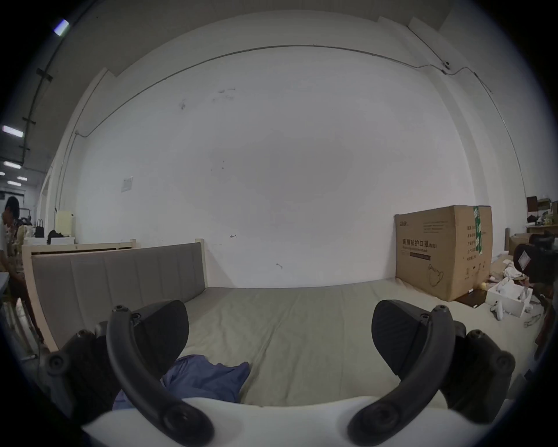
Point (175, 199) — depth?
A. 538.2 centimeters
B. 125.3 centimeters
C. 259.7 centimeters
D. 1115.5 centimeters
B
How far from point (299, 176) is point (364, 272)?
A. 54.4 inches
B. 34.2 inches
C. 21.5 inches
B
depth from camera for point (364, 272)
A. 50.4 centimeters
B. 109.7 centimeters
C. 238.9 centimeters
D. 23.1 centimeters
B
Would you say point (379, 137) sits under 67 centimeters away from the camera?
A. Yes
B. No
B
